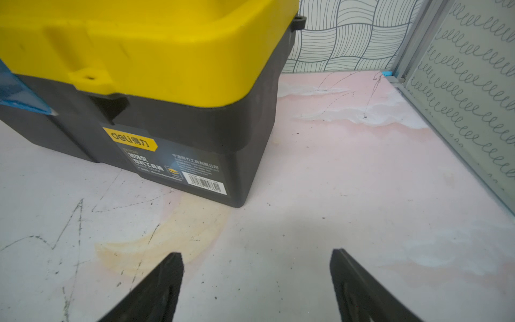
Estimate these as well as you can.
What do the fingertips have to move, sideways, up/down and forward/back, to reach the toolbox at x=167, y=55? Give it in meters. 0.033 to the left, 0.090 up, 0.013 forward
